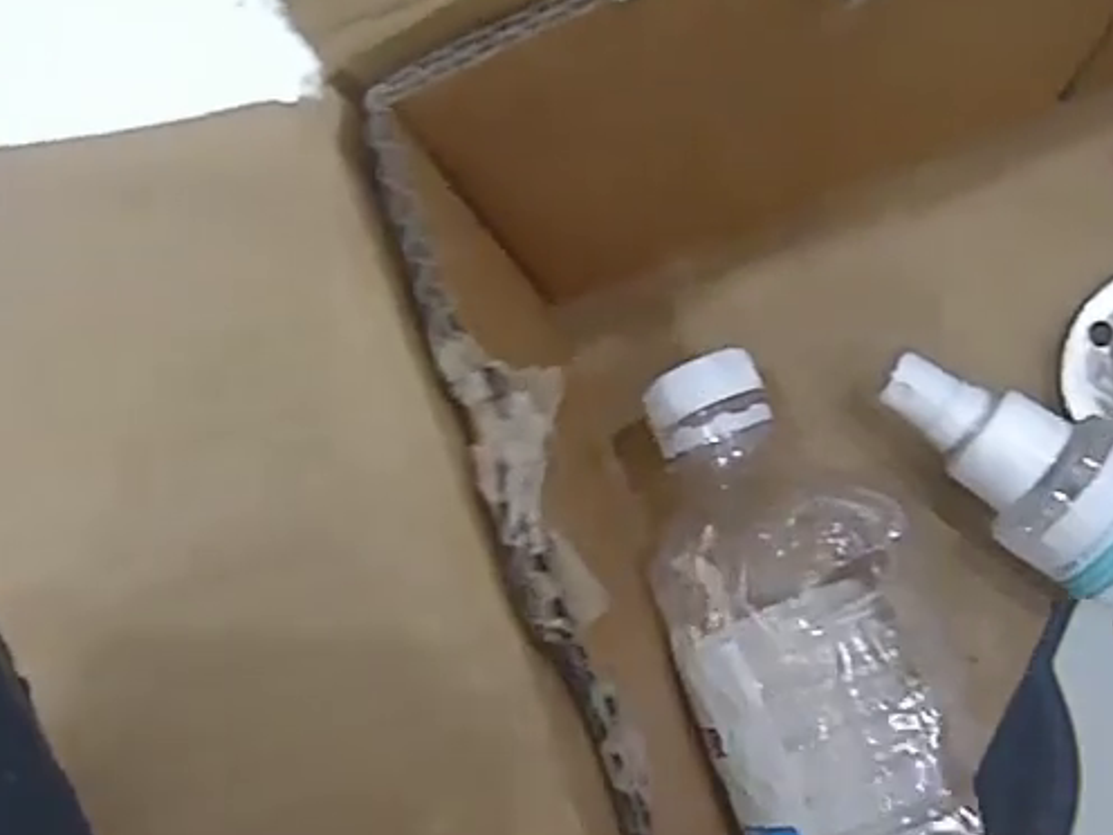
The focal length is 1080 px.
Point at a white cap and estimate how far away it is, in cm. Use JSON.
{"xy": [1001, 443], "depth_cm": 26.0}
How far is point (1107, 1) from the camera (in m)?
0.22
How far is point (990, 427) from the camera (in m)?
0.26
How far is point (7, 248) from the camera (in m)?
0.15
